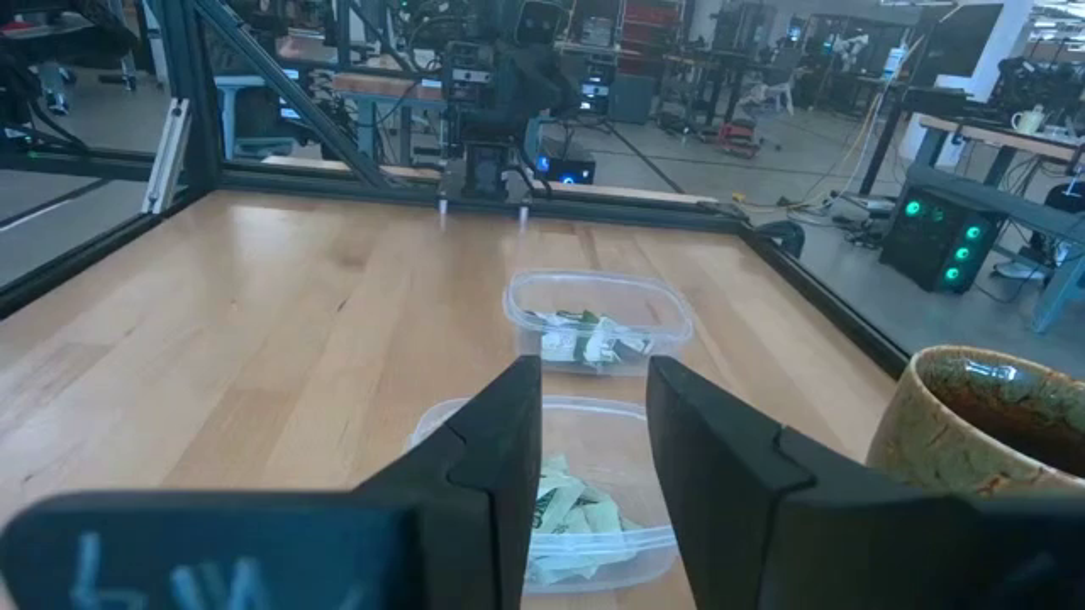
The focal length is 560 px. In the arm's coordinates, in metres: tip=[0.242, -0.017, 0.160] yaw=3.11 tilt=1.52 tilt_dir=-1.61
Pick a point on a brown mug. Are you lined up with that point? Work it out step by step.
Brown mug: at (962, 448)
Where the gripper would land if it went straight down: below the picture
Error right in the picture ~ 0.172 m
Error up in the picture ~ 0.092 m
Picture right, in the arm's axes = (cos(yaw), sin(yaw)) = (cos(3.11), sin(3.11)) = (-1.000, 0.032)
Picture up, in the arm's axes = (-sin(yaw), cos(yaw)) = (-0.032, -1.000)
Move = error right * picture right + error up * picture up = 0.172 * (-1.000, 0.032) + 0.092 * (-0.032, -1.000) = (-0.175, -0.086) m
Goal = tip + move = (0.242, -0.017) + (-0.175, -0.086) = (0.067, -0.103) m
Distance to move = sqrt((-0.175)**2 + (-0.086)**2) = 0.195 m
Lined up (within 0.02 m)? 0.195 >= 0.02, so no
